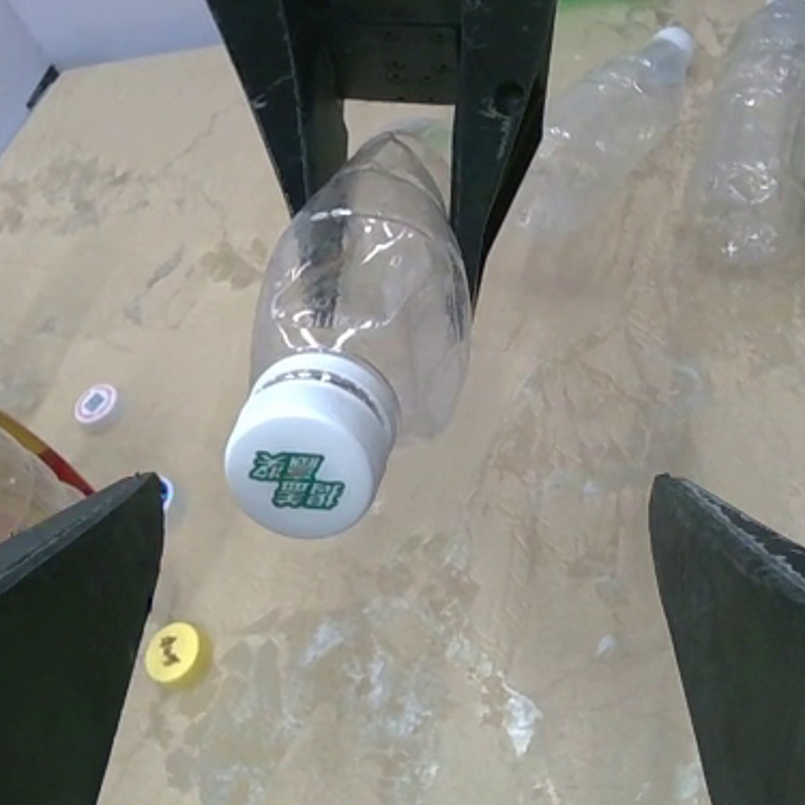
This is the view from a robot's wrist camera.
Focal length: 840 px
Q: Relative to my fingertips, how far to the side is the white cap at (310, 447)?
A: Approximately 17mm to the left.
Q: Which side would I find the yellow cap at (181, 651) on relative to my fingers, left or right?
A: The answer is left.
Q: I need the approach-axis distance from the fingertips to the white cap at (310, 447).
A: 11mm forward.
